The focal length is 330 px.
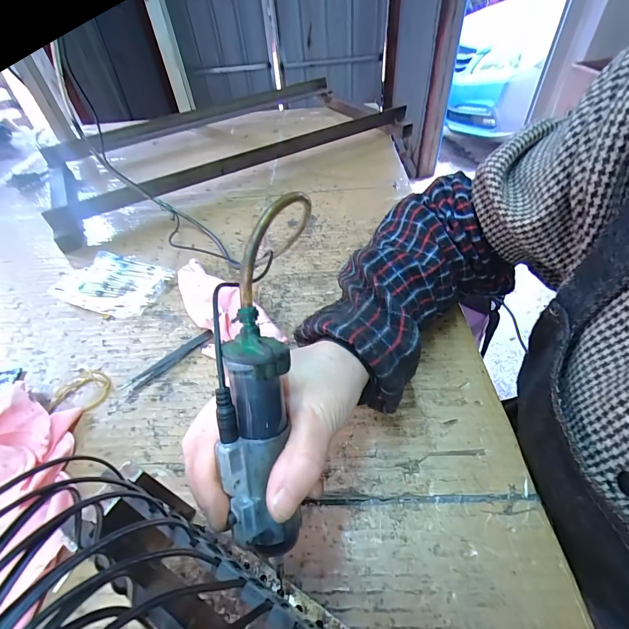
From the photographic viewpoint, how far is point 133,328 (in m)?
0.367

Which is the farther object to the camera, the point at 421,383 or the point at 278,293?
the point at 278,293

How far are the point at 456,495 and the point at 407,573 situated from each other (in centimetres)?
6.0

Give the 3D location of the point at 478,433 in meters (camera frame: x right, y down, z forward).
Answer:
(0.128, 0.092, 0.260)

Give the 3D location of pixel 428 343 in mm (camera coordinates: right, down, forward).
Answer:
(111, 28, 324)

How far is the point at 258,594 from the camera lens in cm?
11.6

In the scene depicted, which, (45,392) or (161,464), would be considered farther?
(45,392)

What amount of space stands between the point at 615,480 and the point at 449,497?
0.095 m

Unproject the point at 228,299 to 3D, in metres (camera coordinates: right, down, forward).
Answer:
(-0.091, -0.016, 0.354)

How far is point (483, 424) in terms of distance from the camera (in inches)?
10.40

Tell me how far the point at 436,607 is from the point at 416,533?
3.7 centimetres

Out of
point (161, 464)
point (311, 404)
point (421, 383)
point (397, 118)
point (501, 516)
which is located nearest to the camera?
point (311, 404)

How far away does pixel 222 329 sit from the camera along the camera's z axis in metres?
0.299

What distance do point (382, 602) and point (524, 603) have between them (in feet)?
0.266

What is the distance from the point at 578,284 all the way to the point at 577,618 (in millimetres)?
192

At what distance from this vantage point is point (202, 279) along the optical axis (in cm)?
37.9

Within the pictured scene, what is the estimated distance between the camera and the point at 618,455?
171 mm

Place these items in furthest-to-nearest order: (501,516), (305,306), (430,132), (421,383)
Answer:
(430,132), (305,306), (421,383), (501,516)

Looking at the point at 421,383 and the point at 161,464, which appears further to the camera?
the point at 421,383

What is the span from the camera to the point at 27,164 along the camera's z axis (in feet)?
2.663

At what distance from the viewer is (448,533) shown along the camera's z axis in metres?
0.218

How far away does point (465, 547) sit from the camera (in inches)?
8.34

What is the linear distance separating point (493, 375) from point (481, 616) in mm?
1137
